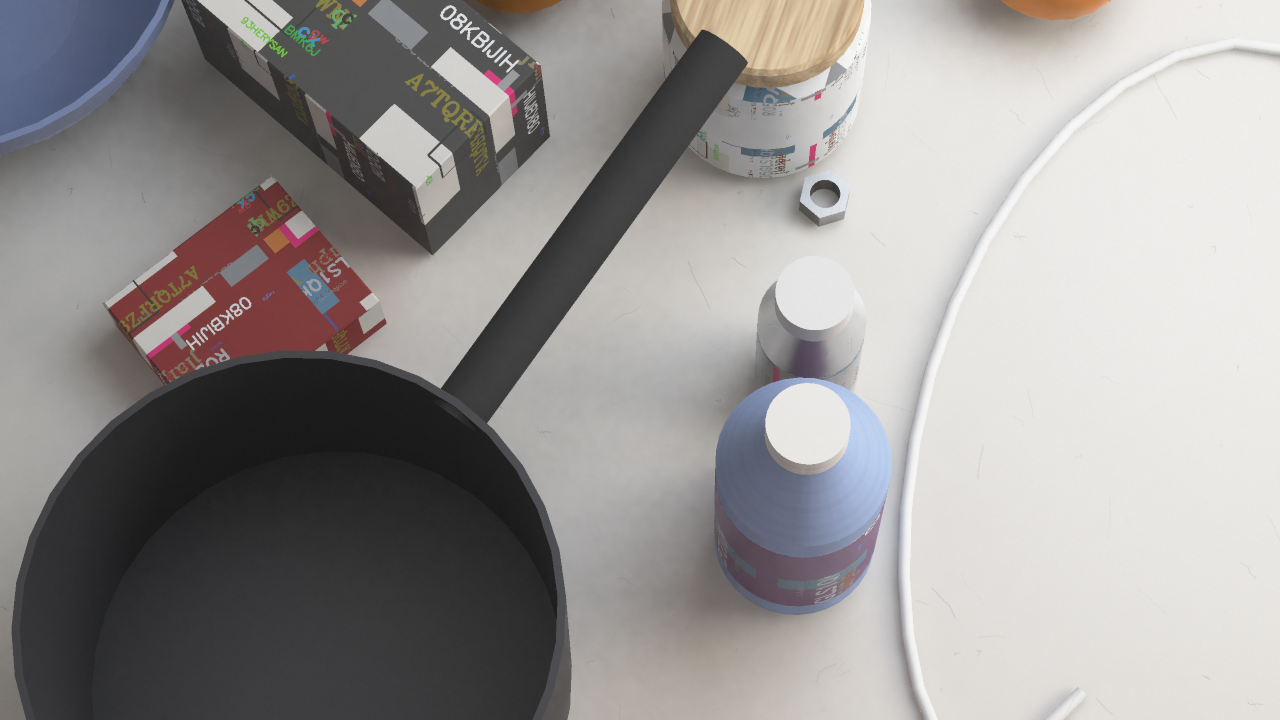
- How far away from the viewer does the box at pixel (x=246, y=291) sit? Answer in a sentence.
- The depth at the box at pixel (x=246, y=291) is 114.2 cm.
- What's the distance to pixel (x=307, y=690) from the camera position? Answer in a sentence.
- From where the picture was taken, pixel (x=307, y=690) is about 111.4 cm away.
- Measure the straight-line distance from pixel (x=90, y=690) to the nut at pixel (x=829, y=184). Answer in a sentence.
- The direct distance between pixel (x=90, y=690) and the nut at pixel (x=829, y=184) works out to 36.6 cm.
